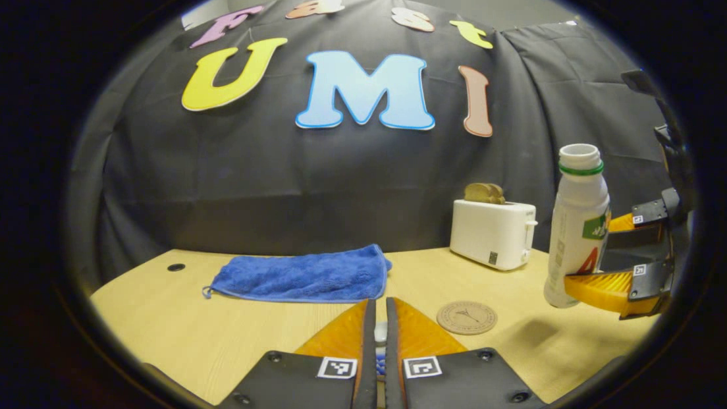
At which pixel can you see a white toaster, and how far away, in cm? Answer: <492, 232>, 45 centimeters
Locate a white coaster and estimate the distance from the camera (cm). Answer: Not in view
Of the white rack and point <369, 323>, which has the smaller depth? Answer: Not in frame
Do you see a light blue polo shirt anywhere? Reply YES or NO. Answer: NO
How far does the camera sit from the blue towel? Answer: About 40 centimeters
